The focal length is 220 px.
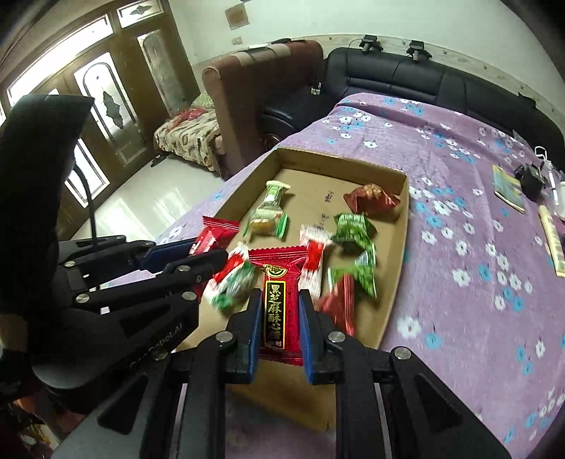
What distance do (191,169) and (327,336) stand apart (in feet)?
7.254

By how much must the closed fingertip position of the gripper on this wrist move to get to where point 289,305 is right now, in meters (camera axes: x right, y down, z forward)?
(0.004, -0.004, -0.025)

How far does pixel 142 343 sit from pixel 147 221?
6.360 feet

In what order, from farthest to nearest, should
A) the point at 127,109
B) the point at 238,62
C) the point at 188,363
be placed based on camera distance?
the point at 127,109 → the point at 238,62 → the point at 188,363

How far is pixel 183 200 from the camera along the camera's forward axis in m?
1.676

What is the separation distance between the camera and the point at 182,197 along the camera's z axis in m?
1.702

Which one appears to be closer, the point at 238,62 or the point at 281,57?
the point at 238,62

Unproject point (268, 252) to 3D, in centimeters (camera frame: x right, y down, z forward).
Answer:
(-0.7, 0.8, 12.8)

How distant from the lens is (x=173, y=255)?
0.144 metres

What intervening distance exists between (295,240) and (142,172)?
2836 mm

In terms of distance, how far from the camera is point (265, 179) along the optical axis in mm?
315

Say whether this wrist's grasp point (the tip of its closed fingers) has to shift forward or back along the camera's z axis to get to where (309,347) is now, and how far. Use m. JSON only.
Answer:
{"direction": "back", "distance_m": 0.057}

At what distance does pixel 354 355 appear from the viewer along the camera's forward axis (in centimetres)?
6.3

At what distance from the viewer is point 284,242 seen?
25.1cm

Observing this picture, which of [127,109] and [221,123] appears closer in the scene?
[221,123]

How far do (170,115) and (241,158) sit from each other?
1.986m

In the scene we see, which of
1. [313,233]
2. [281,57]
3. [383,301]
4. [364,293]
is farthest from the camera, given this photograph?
[281,57]

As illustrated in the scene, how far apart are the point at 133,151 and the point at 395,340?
3.176 meters

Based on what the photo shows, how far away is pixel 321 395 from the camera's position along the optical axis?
150 mm

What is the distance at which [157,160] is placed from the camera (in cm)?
229.9

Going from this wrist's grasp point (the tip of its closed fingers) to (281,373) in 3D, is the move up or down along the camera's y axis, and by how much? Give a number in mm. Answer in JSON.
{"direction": "down", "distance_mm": 84}

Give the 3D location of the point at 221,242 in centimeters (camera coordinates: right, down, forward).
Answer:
(-4.5, 0.3, 16.5)

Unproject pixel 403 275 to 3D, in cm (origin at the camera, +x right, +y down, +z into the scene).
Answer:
(13.2, 3.9, 20.4)

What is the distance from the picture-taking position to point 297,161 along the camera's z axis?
318 mm

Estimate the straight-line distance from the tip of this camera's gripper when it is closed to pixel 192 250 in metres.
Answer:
0.077

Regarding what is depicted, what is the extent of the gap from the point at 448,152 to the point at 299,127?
37.32 inches

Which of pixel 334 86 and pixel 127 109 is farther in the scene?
pixel 127 109
